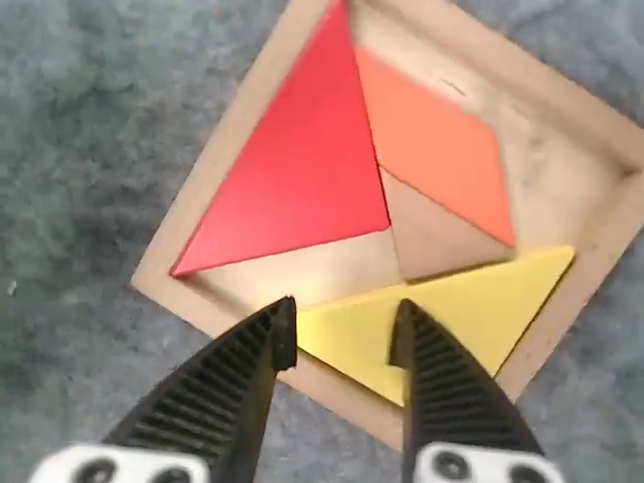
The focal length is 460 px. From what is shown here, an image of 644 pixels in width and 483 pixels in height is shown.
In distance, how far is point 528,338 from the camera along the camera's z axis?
142mm

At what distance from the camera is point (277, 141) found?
0.462 feet

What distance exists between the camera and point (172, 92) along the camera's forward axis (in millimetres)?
146

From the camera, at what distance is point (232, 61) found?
0.144m

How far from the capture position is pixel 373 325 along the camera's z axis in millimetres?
143

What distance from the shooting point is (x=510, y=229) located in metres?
0.144

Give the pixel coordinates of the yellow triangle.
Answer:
[453, 307]

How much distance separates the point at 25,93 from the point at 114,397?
0.106m

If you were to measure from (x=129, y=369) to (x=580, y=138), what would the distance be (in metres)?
0.165

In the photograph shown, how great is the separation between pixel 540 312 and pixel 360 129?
0.079m

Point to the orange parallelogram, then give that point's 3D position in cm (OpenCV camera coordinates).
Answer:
[433, 151], at (3.6, -2.6, 14.1)

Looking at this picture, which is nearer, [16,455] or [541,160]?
[541,160]

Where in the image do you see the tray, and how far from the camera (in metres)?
[239,141], 0.142 metres

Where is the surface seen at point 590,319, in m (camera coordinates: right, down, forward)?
(0.089, 0.027, 0.149)

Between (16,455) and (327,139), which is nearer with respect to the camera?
(327,139)

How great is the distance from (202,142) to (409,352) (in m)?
0.092

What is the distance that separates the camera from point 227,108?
146 mm

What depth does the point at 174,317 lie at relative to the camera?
0.156m

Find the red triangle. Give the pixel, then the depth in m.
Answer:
(303, 171), 0.141 m

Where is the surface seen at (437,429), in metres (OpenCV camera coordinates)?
(0.022, 0.035, 0.082)
